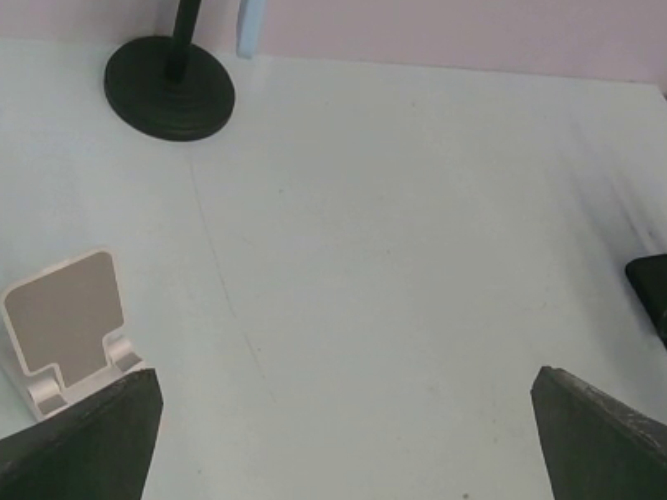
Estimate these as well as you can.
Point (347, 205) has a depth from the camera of 59.1 cm.
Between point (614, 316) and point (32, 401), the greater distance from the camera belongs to point (614, 316).
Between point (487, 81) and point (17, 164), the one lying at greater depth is point (487, 81).
